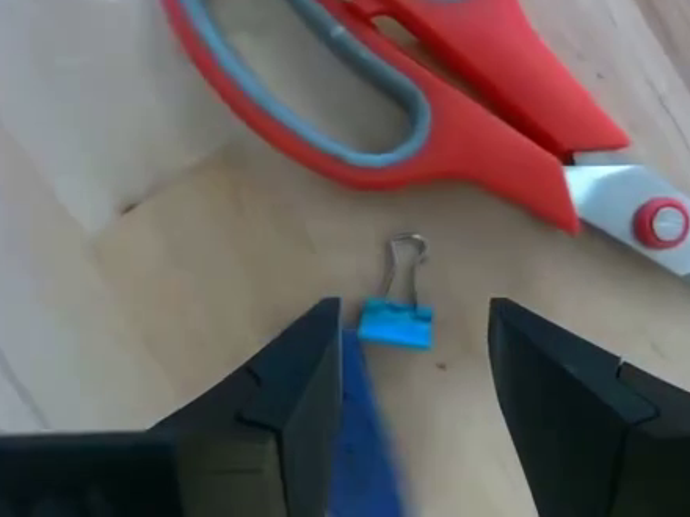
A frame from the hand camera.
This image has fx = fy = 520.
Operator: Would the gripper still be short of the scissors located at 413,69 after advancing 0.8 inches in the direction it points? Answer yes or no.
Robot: no
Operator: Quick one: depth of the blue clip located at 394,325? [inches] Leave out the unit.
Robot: 4.3
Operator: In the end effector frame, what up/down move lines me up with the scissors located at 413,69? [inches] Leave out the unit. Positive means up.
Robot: 2.0
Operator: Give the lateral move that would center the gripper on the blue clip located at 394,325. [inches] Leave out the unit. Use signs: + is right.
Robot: -0.3
